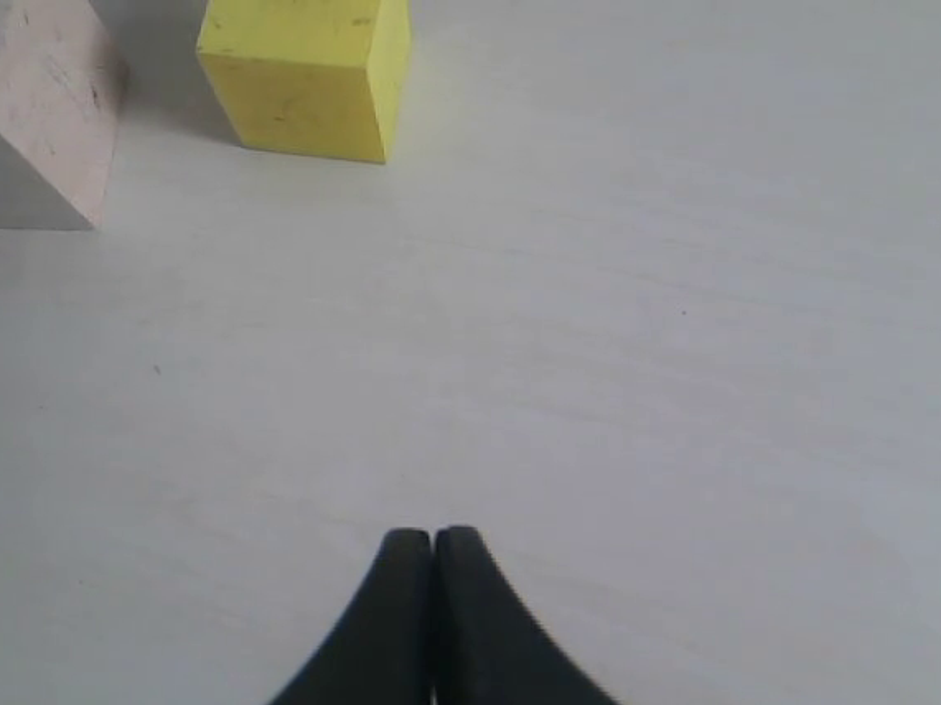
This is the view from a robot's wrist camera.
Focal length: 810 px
> Explaining to a person looking back at the camera: is the yellow cube seen at (305, 73) on their right or left relative to the large pale wood cube seen at (9, 83)?
a. left
b. right
a.
> After turning the printed photo 180 degrees, which side of the large pale wood cube seen at (9, 83) is the yellow cube seen at (305, 73) on, right or left?
a. left
b. right
a.
